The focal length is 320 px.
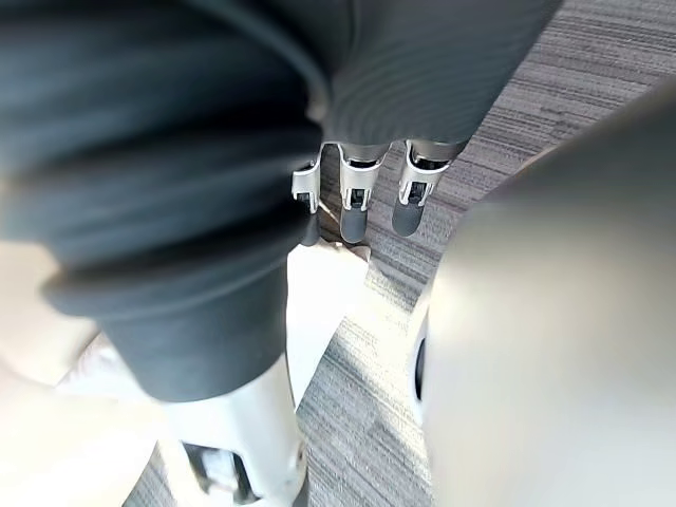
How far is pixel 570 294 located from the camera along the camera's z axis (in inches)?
3.91

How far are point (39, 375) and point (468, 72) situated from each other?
618 mm

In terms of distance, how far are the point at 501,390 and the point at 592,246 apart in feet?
0.182

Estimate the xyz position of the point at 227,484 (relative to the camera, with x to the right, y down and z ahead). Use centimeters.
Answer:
(-2.3, 4.9, 7.1)

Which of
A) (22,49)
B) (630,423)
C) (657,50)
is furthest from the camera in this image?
(657,50)

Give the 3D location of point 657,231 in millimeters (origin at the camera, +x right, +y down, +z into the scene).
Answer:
(90, -10, 86)

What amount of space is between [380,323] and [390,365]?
0.077 meters

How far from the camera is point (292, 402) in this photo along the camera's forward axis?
3.24 inches

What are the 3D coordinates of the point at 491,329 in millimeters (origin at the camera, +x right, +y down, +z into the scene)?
(61, 24, 120)

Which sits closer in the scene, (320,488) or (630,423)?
(630,423)

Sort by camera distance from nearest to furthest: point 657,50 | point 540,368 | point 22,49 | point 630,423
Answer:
point 22,49
point 630,423
point 540,368
point 657,50

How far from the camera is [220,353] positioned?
2.41 inches

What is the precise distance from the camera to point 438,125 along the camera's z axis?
0.283 feet

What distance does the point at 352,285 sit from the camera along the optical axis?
63.0 centimetres

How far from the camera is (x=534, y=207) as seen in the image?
0.392ft

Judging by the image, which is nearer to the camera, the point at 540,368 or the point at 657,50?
the point at 540,368

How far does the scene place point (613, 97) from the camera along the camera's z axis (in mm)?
488

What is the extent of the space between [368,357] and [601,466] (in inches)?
20.71

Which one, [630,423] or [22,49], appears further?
[630,423]

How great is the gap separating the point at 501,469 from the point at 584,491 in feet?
0.084

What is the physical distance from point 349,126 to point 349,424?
609mm

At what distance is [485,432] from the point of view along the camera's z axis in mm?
115

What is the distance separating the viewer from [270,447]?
0.075 m
